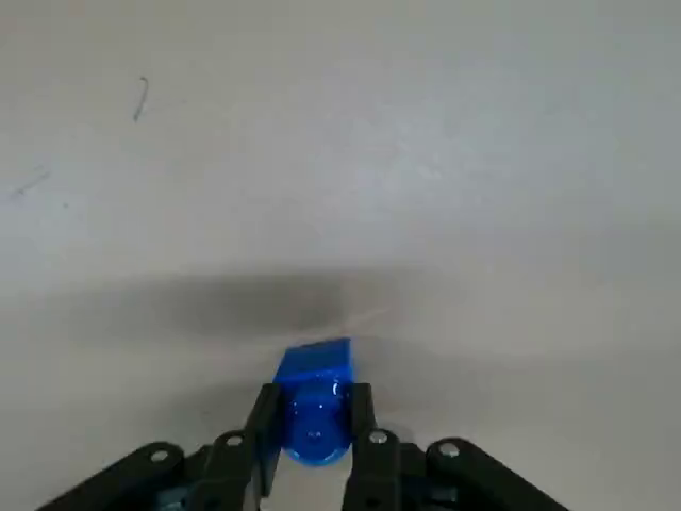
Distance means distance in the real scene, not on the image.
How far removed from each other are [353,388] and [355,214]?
83 mm

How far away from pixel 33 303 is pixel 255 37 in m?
0.166

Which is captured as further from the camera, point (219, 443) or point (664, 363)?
point (664, 363)

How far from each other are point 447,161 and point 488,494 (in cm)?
14.2

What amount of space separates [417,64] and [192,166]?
0.377 feet

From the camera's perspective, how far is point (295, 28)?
7.41 inches

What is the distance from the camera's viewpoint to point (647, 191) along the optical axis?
0.190 metres

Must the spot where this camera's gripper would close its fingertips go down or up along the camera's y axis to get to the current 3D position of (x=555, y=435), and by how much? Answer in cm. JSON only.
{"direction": "down", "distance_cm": 3.2}

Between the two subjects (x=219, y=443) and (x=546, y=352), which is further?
(x=546, y=352)

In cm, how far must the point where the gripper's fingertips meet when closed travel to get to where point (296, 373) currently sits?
1.4

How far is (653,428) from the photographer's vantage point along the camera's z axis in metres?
0.197

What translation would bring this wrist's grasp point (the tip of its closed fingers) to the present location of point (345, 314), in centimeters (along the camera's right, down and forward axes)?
(1.0, -2.7, 4.1)

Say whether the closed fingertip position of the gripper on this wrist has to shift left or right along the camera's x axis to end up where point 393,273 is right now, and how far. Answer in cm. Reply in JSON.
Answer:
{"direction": "right", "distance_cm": 3.3}

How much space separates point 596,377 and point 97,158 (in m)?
0.260

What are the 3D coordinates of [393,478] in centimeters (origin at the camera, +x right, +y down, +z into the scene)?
(1.1, 4.6, 8.6)

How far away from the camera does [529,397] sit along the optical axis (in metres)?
0.197

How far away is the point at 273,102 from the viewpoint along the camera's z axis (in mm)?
191

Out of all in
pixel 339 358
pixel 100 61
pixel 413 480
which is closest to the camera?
pixel 413 480

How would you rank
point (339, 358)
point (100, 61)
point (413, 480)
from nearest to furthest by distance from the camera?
point (413, 480) → point (339, 358) → point (100, 61)

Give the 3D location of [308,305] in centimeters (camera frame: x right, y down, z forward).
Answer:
(-1.6, 2.3, 19.6)

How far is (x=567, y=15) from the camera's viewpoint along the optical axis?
0.608 ft

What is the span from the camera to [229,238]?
0.195 metres

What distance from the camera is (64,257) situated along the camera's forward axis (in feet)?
0.646

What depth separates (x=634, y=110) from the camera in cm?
18.8

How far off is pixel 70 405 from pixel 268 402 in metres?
0.133

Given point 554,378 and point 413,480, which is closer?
point 413,480

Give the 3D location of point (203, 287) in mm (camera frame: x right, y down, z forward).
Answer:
(-66, 15, 197)
